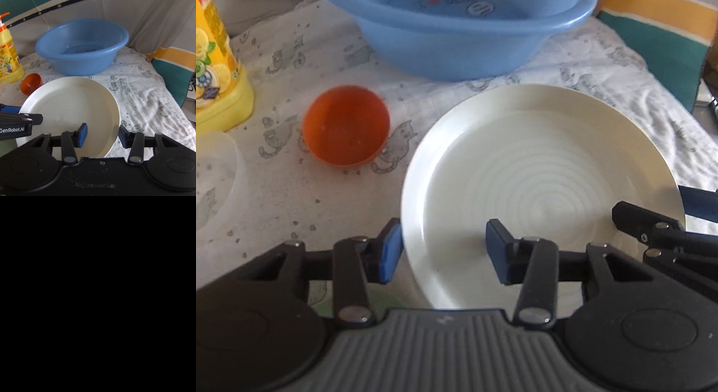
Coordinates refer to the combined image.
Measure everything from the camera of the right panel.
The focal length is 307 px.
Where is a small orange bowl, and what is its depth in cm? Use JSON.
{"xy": [346, 126], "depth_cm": 23.8}
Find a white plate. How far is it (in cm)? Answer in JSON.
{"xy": [543, 154], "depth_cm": 18.7}
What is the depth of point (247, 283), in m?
0.063
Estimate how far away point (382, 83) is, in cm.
28.0
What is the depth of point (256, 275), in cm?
7.2
